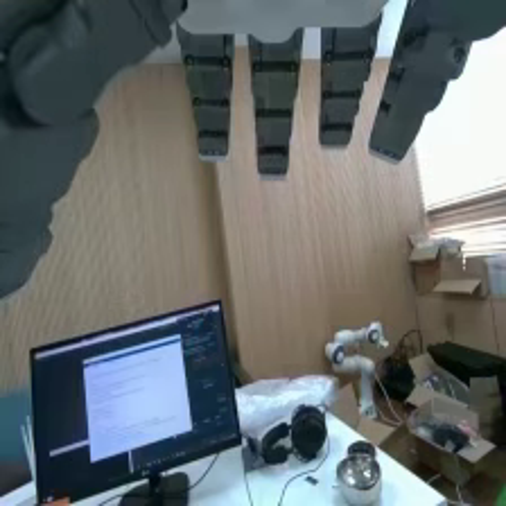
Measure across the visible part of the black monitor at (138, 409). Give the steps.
Physical size ≈ 53.6 cm
Opposite edges: (35, 423), (233, 398)
Apparent size = sqrt((233 - 35)^2 + (423 - 398)^2) = 200 px
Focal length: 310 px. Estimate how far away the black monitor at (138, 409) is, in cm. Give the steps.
Distance = focal length * physical size / apparent size = 310 * 53.6 / 200 = 83.1 cm
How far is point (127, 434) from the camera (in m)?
0.860
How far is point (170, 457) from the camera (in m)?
0.867
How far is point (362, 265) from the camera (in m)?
3.038
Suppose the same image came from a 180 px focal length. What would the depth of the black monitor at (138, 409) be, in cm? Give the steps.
Distance = focal length * physical size / apparent size = 180 * 53.6 / 200 = 48.2 cm
